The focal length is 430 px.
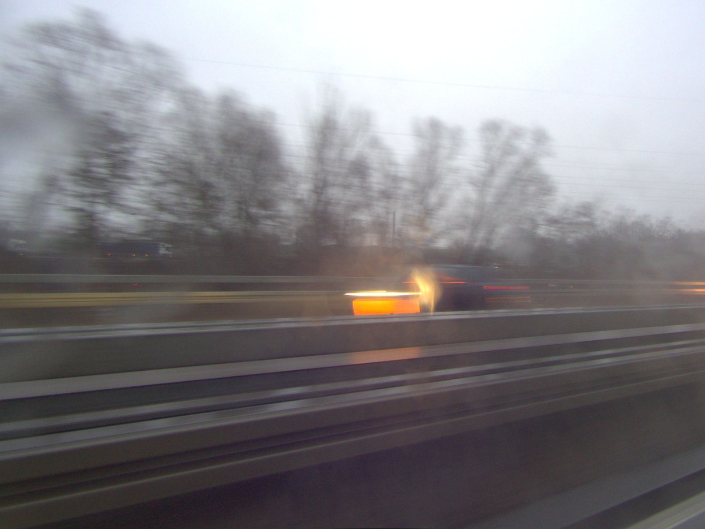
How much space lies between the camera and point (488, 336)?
10.8 feet

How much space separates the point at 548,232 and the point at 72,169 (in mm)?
26069

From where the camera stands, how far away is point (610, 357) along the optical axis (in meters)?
4.05

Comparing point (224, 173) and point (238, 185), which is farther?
point (238, 185)

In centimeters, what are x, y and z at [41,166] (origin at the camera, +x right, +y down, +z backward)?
(-1981, -599, -2931)

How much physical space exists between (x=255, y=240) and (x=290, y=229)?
1.94 m

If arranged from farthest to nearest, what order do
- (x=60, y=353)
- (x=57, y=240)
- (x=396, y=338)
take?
(x=57, y=240) → (x=60, y=353) → (x=396, y=338)

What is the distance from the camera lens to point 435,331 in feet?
9.85

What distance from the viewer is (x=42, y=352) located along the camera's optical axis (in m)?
10.3

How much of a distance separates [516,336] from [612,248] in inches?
1074

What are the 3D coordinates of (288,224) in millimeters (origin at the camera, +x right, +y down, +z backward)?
(-2873, -1765, -20067)

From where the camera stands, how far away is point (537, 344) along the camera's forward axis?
149 inches

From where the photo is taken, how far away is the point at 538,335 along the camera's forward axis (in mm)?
3734

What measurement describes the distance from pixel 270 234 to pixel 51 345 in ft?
34.5

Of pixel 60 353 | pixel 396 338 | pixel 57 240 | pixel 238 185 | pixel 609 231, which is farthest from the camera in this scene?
pixel 609 231

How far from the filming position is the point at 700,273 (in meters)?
31.3

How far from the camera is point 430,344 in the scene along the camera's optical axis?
3.06 metres

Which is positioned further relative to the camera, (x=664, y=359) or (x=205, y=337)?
(x=205, y=337)

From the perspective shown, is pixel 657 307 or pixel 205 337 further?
pixel 205 337

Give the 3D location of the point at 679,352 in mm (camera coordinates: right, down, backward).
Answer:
(3357, 861, -4221)

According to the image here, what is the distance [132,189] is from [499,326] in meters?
24.1

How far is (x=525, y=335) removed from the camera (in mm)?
3658

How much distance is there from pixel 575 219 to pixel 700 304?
22.4m
